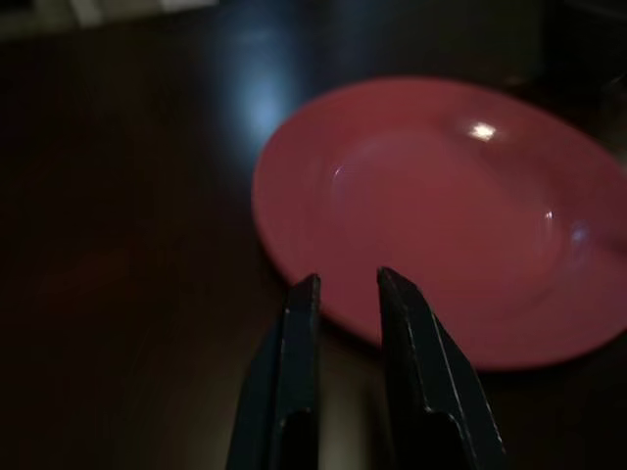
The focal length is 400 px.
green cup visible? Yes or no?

no

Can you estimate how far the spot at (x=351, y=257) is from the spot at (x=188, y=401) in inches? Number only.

3.6

